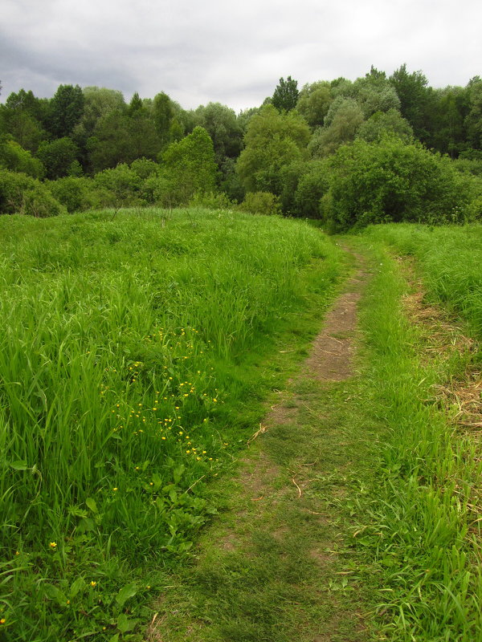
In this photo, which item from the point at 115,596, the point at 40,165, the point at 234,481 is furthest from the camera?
the point at 40,165

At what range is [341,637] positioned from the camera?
1.99 meters

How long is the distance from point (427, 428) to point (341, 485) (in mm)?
978

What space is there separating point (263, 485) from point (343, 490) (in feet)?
2.04

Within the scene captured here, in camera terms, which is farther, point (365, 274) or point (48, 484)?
point (365, 274)

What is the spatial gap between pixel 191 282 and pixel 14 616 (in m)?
5.24

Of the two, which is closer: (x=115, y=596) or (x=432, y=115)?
(x=115, y=596)

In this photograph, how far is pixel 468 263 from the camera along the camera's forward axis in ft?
24.1

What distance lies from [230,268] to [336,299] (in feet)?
8.55

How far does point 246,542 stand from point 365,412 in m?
1.99

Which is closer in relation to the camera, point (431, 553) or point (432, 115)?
point (431, 553)

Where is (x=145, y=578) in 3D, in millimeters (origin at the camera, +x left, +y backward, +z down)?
(567, -2314, 1521)

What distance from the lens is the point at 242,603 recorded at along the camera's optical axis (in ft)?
7.11

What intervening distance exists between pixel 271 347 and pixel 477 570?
389 centimetres

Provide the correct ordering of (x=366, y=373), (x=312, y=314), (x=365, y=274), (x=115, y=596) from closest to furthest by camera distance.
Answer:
(x=115, y=596) → (x=366, y=373) → (x=312, y=314) → (x=365, y=274)

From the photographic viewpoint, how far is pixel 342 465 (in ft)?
10.8

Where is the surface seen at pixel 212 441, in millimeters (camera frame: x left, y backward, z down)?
(260, -3568, 1101)

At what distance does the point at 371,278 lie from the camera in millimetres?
10555

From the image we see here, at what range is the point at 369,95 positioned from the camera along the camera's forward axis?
4881 cm

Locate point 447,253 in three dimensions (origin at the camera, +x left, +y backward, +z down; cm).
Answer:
(-464, -883, -151)

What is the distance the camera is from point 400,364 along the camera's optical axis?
15.5 ft

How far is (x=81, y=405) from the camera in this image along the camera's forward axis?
3.05 meters

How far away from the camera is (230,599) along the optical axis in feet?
7.20
